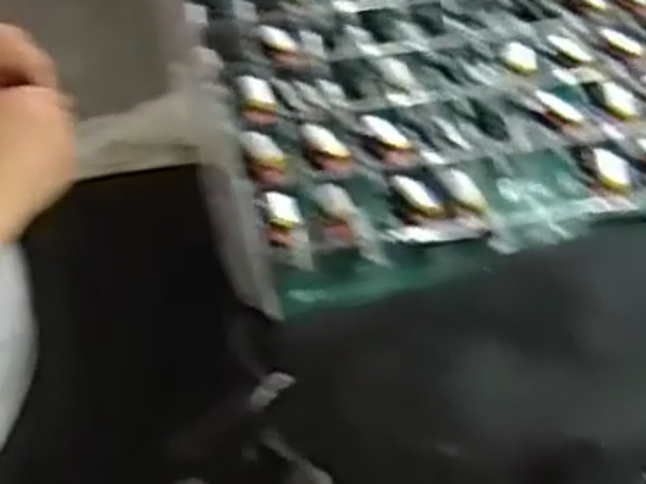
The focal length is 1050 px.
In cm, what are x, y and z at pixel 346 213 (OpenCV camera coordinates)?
(1.4, -2.0, 68.5)

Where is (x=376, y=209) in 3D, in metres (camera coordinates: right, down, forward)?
(0.034, -0.023, 0.689)

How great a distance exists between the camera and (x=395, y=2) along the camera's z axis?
2.919 ft

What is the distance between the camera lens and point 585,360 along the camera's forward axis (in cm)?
53.2

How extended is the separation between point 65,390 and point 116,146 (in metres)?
0.95

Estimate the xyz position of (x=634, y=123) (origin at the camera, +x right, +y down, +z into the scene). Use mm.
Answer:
(221, -87, 767)

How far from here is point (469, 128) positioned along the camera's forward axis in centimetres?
75.8

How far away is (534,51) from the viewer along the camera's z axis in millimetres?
830

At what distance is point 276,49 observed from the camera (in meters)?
0.83

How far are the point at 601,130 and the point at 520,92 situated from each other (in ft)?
0.23

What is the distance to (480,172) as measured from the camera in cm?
73.3

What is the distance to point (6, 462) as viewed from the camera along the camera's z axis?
29.30 inches

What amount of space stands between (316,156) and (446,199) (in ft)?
0.32

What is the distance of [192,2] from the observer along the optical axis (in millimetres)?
894

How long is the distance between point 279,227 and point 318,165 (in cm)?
7.1

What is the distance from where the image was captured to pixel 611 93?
2.588 feet

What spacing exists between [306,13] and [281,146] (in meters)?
0.19

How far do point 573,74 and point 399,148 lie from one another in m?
0.17
